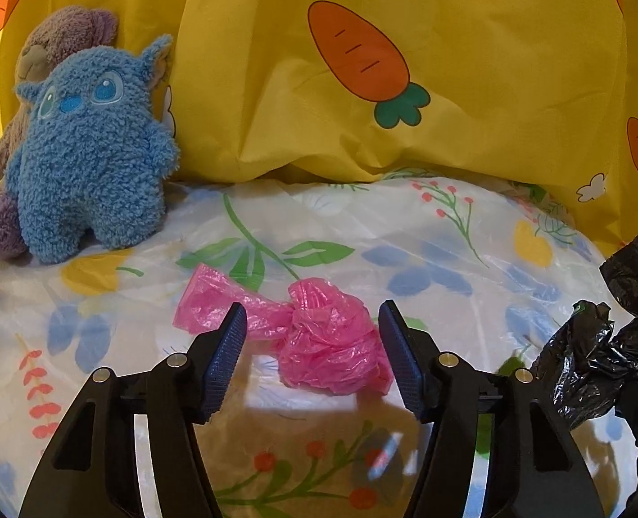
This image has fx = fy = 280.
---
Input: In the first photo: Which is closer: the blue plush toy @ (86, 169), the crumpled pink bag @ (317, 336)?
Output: The crumpled pink bag.
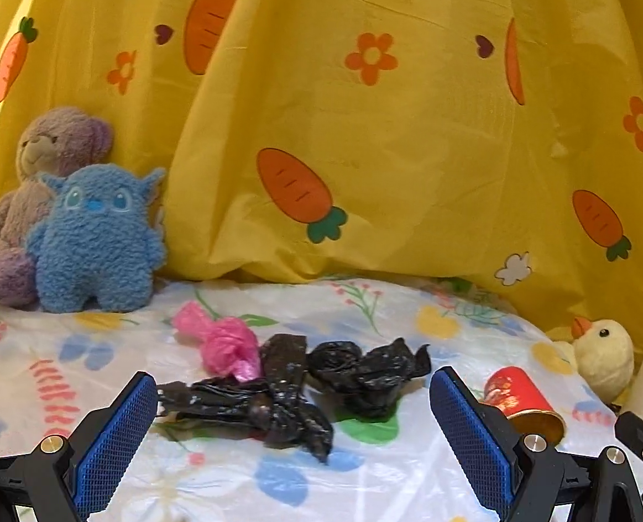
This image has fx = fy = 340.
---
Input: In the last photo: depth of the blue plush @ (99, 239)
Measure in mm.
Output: 345mm.
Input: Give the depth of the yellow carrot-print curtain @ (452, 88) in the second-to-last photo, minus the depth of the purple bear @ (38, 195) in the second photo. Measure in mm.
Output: -171mm.
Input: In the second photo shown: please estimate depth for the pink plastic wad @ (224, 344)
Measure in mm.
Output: 279mm.
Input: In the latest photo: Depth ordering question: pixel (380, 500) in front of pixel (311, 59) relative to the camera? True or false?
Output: True.
